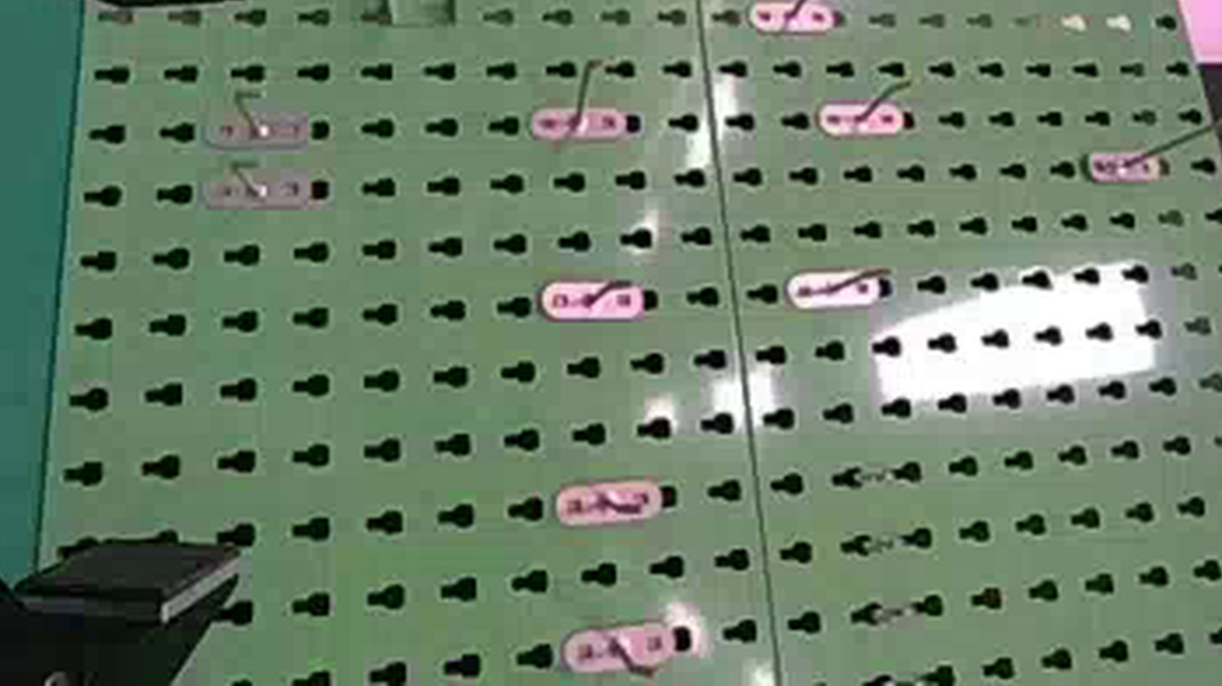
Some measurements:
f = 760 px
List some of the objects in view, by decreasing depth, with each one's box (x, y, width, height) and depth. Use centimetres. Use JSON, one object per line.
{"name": "pink pegboard hook", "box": [1085, 154, 81, 32], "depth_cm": 68.4}
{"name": "pink pegboard hook", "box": [749, 0, 88, 35], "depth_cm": 67.6}
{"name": "pink pegboard hook", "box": [819, 80, 91, 56], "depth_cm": 66.3}
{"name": "pink pegboard hook", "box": [788, 270, 101, 38], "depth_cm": 61.9}
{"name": "pink pegboard hook", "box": [532, 108, 98, 36], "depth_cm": 61.3}
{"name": "pink pegboard hook", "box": [543, 280, 101, 42], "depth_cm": 57.8}
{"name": "pink pegboard hook", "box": [557, 480, 108, 45], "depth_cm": 55.3}
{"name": "pink pegboard hook", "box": [564, 623, 112, 53], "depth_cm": 54.3}

